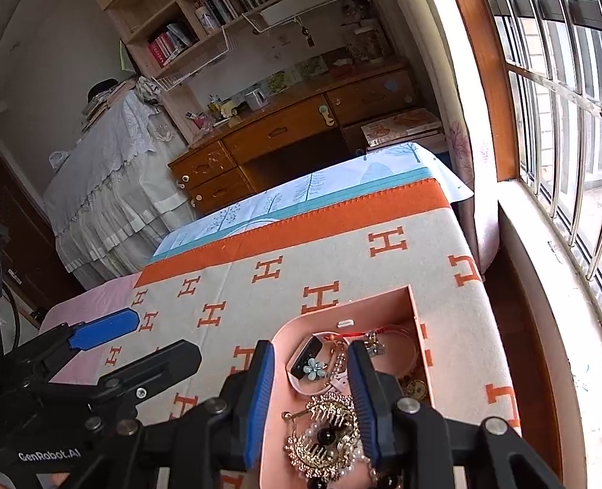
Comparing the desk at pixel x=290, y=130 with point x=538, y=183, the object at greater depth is the desk at pixel x=290, y=130.
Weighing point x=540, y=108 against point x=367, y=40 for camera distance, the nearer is point x=540, y=108.
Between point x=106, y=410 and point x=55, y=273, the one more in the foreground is point x=106, y=410.
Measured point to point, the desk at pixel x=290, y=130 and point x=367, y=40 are 533 mm apart.
